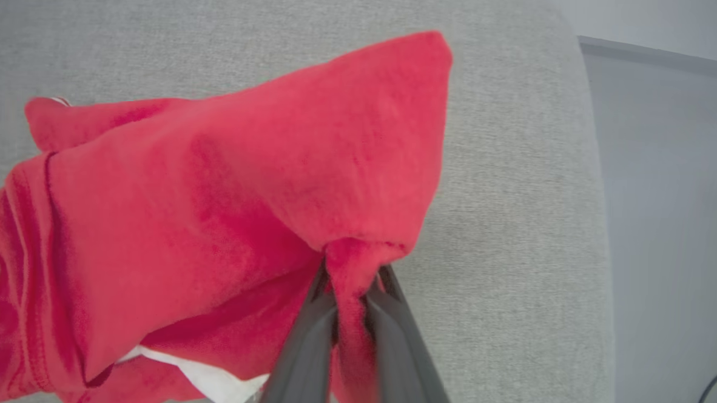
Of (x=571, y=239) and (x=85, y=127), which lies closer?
(x=85, y=127)

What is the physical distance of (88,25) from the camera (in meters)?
0.205

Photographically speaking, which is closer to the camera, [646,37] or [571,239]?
[571,239]

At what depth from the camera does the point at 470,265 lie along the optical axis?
211mm

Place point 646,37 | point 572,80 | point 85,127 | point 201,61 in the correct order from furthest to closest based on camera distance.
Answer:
1. point 646,37
2. point 572,80
3. point 201,61
4. point 85,127

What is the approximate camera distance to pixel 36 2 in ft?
0.673

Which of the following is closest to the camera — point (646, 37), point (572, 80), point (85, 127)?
point (85, 127)

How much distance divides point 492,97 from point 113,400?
1.060 feet

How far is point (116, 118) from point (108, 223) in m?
0.077

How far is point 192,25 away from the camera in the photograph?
8.57 inches

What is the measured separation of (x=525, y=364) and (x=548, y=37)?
0.283 m

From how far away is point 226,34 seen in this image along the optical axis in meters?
0.220

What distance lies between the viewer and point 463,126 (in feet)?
0.776

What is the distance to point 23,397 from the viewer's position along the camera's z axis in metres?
0.157

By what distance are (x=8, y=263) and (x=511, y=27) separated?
399 mm

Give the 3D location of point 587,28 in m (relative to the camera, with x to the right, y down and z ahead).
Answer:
(0.485, -0.366, 0.635)

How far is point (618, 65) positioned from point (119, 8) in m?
0.875

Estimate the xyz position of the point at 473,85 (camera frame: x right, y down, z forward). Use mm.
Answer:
(94, -95, 248)

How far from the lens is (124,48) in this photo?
20.5 cm

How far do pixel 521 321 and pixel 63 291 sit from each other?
27.2cm

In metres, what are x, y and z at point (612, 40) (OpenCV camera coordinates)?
(0.556, -0.353, 0.654)

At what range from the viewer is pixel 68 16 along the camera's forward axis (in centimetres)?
20.5

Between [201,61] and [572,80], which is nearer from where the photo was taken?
[201,61]
